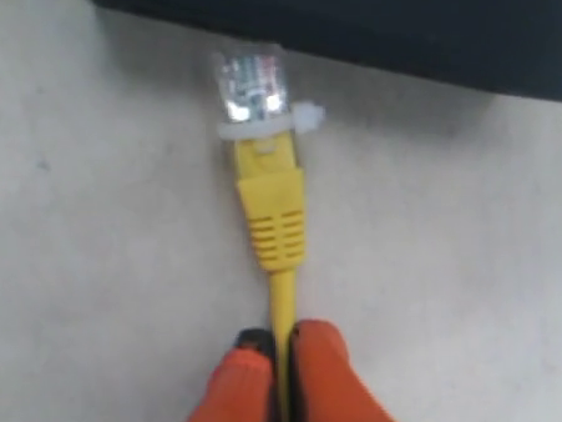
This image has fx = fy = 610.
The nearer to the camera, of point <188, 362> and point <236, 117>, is point <236, 117>.
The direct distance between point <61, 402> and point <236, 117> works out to 0.068 meters.
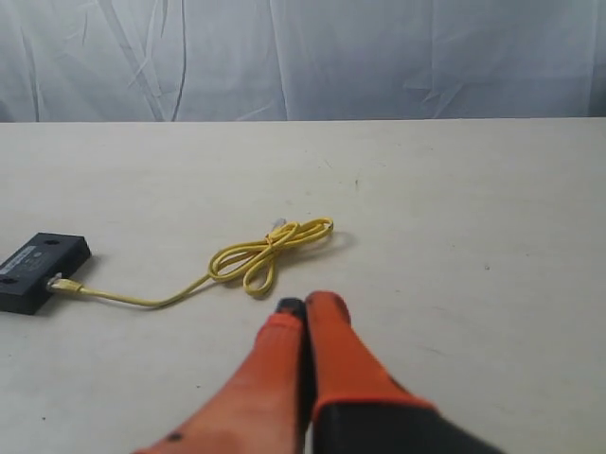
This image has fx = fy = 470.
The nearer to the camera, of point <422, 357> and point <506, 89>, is point <422, 357>.
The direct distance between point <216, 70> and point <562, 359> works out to 0.678 meters.
